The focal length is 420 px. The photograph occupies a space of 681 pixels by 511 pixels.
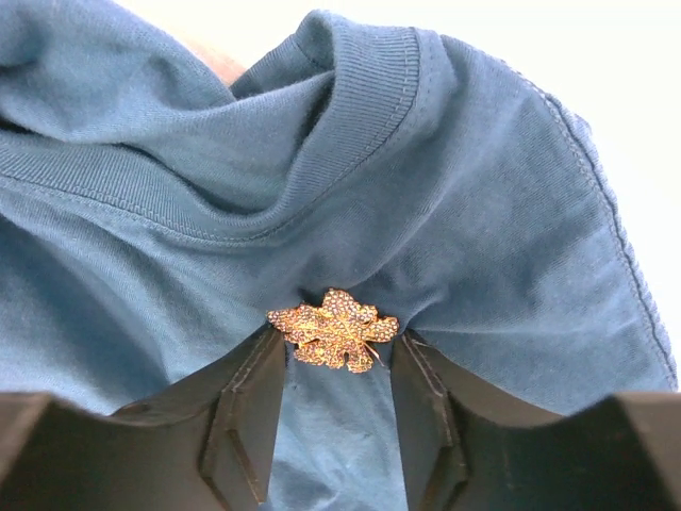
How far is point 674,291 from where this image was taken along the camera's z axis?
5.48 inches

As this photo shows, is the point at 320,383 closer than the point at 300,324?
No

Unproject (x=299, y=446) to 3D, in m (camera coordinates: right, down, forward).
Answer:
(-0.016, 0.082, 0.177)

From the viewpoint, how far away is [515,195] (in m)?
0.117

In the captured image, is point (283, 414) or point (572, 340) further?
point (283, 414)

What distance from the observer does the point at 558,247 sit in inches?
4.75

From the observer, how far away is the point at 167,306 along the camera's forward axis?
5.33 inches

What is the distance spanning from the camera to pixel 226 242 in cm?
11.8

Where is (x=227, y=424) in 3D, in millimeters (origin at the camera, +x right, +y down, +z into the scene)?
(-20, 30, 74)

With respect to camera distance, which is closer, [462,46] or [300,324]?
[462,46]

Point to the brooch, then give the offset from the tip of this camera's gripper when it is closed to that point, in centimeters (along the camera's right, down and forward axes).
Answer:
(332,330), offset (0.1, 0.6, -1.6)

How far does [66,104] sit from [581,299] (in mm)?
145

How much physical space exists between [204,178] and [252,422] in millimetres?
62

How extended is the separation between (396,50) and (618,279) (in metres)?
0.095

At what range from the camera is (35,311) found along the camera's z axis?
0.121 metres

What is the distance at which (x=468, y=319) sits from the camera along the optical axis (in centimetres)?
13.2

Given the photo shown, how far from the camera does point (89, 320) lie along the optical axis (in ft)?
0.433

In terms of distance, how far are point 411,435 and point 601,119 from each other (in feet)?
0.320
